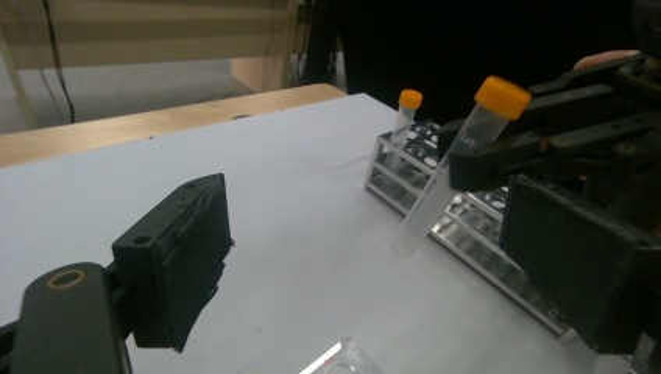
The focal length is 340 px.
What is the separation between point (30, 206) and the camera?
0.30m

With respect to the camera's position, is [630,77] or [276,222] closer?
[630,77]

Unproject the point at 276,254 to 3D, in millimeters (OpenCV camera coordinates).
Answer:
(-49, 61, 306)

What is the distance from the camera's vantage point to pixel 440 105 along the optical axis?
1230mm

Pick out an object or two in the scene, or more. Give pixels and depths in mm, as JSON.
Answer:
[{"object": "orange cap", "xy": [502, 98], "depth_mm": 147}, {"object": "metal rack", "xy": [412, 159], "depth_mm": 347}]

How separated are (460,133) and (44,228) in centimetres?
33.1

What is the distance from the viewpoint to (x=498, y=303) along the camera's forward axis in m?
0.31

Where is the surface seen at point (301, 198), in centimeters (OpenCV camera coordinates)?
(-3.2, 1.3, 37.6)

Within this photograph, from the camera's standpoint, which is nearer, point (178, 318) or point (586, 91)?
point (178, 318)

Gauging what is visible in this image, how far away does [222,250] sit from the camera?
8.9 cm

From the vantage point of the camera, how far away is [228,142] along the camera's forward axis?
43.7cm

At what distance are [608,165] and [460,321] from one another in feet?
0.62

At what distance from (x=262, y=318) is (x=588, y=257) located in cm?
23.0

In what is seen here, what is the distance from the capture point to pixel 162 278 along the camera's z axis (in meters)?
0.07

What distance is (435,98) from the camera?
123.9 centimetres

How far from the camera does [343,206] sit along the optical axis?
1.242ft

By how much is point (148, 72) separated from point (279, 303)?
239.7 centimetres

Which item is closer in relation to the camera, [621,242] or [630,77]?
[621,242]
